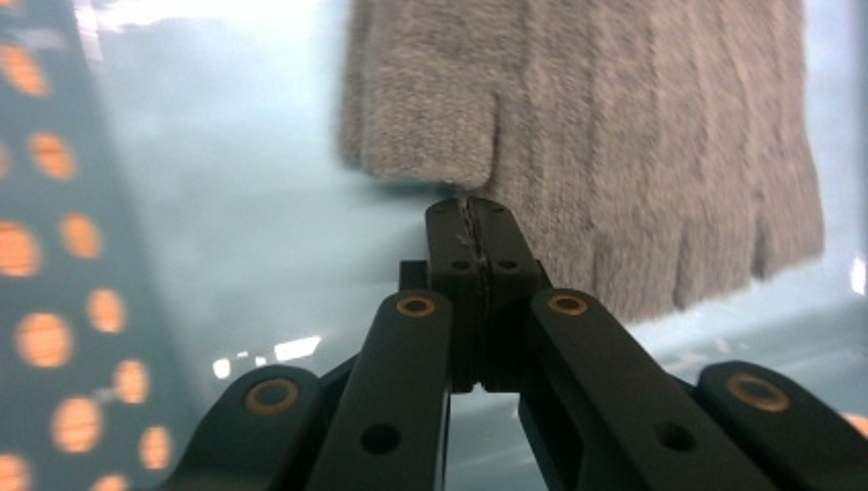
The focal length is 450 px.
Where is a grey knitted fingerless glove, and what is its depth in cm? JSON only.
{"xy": [604, 113], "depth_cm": 11.2}
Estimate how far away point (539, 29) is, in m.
0.11
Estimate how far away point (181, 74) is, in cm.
10.2
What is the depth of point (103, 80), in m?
0.10
